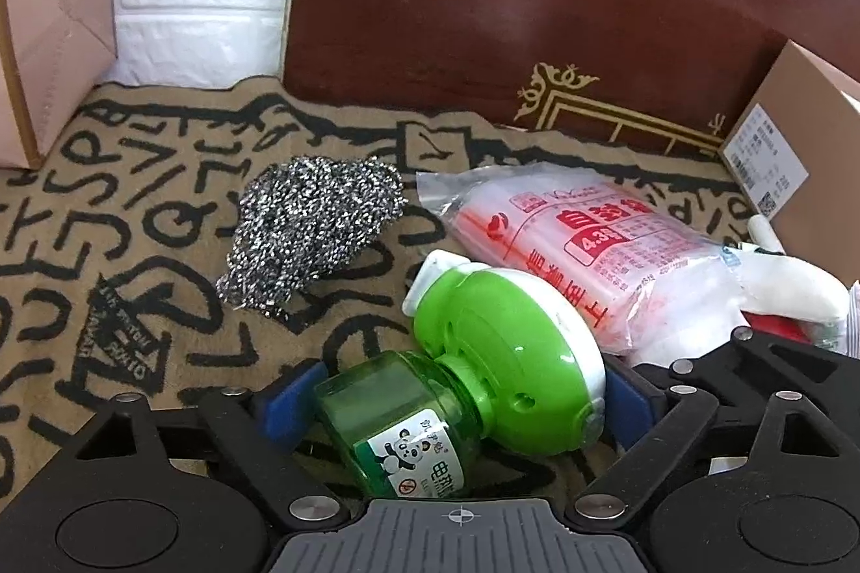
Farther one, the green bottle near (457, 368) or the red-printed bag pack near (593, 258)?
the red-printed bag pack
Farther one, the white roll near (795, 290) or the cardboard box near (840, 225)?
the cardboard box
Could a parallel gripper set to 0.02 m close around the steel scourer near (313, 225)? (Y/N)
N
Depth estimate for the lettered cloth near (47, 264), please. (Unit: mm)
148 mm
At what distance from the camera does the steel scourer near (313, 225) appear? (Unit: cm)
15.4 cm
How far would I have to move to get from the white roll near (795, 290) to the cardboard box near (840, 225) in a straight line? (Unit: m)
0.129 m
